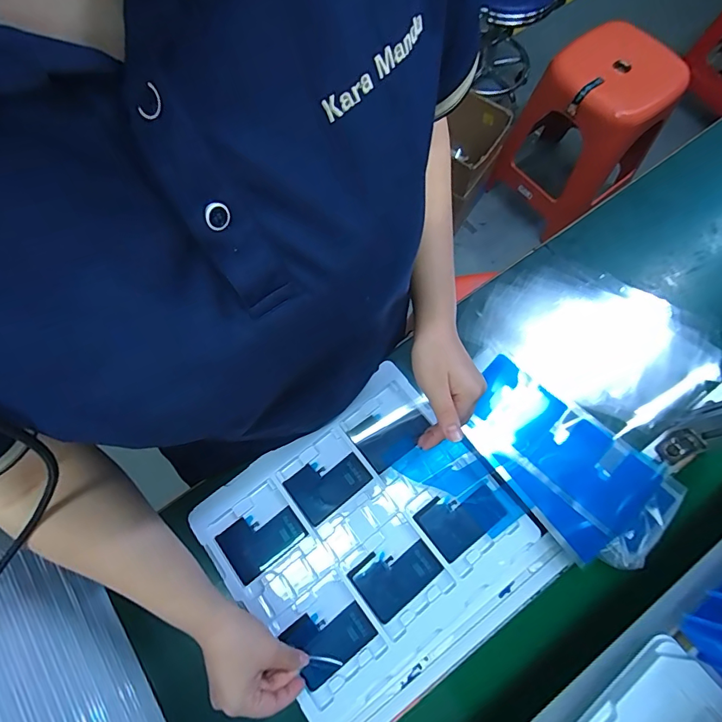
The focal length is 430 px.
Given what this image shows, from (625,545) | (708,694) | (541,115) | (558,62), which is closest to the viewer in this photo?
(708,694)

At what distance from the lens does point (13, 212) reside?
0.512ft

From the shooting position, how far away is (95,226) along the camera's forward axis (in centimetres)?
17.2

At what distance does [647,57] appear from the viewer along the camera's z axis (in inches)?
42.42

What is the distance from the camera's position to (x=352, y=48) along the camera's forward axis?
0.606 feet

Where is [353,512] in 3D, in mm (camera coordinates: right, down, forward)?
(-9, 183, 520)

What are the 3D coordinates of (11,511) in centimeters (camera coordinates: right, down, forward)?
(-26.0, 11.2, 32.1)

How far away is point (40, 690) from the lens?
362 mm

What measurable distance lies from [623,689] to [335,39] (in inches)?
15.29

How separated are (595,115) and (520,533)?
1.054 metres

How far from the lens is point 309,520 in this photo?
0.517 meters

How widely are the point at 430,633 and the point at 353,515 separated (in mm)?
148

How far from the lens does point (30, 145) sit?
0.477 feet

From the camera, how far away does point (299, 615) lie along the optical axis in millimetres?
485

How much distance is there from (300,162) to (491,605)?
0.507 metres

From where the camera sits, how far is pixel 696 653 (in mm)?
271

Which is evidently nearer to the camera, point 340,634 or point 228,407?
point 228,407

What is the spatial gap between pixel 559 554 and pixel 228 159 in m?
0.530

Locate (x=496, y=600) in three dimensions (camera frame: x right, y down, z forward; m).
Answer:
(0.157, 0.276, 0.498)

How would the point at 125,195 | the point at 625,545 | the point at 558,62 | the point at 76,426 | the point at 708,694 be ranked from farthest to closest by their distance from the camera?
1. the point at 558,62
2. the point at 625,545
3. the point at 708,694
4. the point at 76,426
5. the point at 125,195

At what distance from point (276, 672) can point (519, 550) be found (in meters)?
0.291

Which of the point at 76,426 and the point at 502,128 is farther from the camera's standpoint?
the point at 502,128
